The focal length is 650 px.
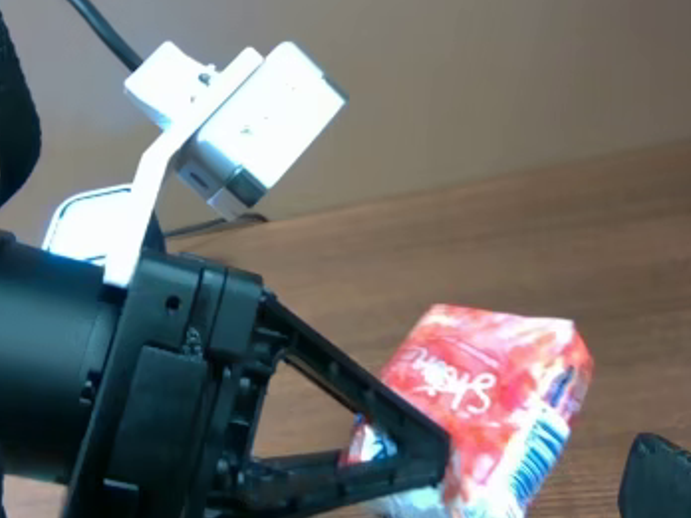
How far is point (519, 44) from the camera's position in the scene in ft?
1.847

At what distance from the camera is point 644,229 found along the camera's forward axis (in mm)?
488

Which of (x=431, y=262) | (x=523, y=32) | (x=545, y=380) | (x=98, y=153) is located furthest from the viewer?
(x=98, y=153)

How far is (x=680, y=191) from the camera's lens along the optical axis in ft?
1.717

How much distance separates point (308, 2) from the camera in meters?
0.545

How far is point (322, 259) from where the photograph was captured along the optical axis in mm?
554

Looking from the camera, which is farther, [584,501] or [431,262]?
[431,262]

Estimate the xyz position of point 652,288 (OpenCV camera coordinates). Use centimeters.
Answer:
(19.7, 1.9, 42.4)

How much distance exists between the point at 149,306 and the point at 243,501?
2.25 inches

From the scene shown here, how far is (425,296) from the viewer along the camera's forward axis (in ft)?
1.548

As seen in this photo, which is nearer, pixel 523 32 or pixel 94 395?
pixel 94 395

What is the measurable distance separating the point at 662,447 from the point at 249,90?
0.130 meters

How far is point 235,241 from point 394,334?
0.242m

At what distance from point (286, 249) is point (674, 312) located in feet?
1.028

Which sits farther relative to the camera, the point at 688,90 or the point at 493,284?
the point at 688,90

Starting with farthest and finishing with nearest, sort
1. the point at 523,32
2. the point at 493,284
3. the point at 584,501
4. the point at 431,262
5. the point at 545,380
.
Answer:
1. the point at 523,32
2. the point at 431,262
3. the point at 493,284
4. the point at 584,501
5. the point at 545,380

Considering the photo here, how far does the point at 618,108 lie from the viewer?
592 mm

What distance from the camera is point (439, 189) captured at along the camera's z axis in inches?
24.57

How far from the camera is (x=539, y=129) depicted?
604mm

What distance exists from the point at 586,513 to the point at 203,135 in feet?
0.788

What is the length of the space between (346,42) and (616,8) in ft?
0.758

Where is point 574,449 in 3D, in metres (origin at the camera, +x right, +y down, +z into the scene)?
(0.112, 0.093, 0.327)

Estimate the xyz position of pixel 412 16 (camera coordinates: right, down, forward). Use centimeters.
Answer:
(5.7, -21.0, 55.1)
